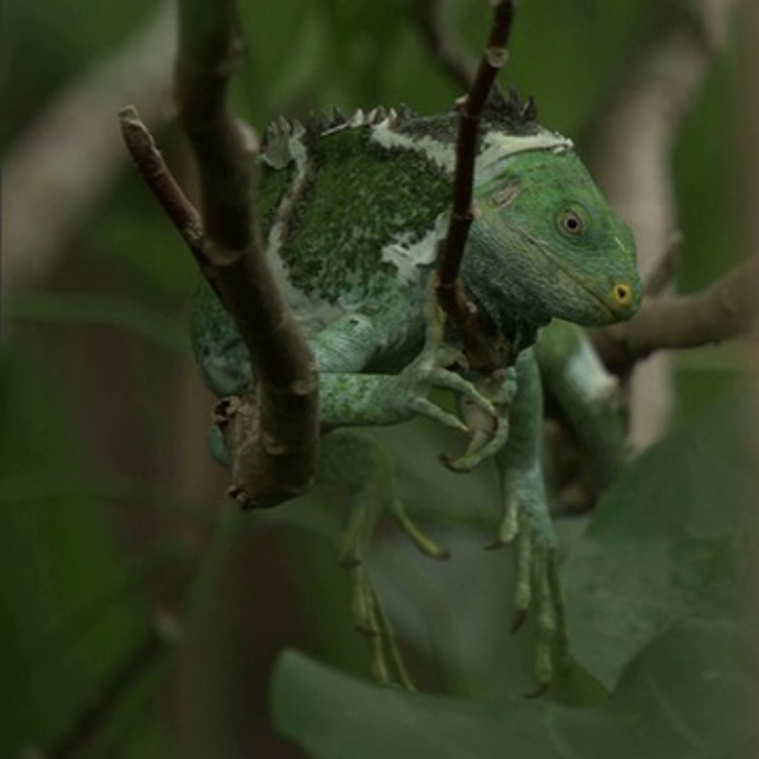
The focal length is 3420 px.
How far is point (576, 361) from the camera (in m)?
0.830
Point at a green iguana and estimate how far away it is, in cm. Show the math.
Pixel: (395, 317)
Endpoints: (407, 110), (407, 684)
Span in the image = 684 − 110 = 574 px
Physical span ≈ 11.5 cm
Distance from the camera = focal length × physical span / span in the image = 3420 × 11.5 / 574 = 68.5 cm
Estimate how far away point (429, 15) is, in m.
0.841
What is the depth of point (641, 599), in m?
0.785
